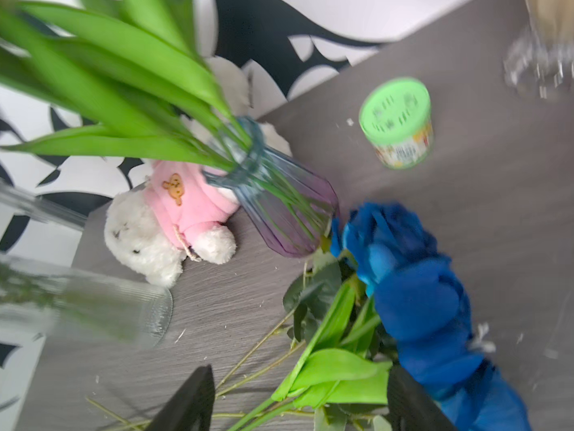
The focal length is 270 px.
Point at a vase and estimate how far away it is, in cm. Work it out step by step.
Pixel: (289, 200)
Edge pixels: (248, 214), (293, 160)
Apparent span = √((293 - 248)² + (214 - 160)²) = 70 px
Physical span ≈ 6.0 cm
Distance from the camera = focal length × physical span / apparent span = 270 × 6.0 / 70 = 23.1 cm
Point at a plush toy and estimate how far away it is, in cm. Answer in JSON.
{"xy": [165, 226], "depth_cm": 37.0}
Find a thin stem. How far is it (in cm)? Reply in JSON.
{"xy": [286, 317], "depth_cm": 28.8}
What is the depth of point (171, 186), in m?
0.36
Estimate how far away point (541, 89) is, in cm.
25.5
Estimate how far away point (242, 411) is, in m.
0.28
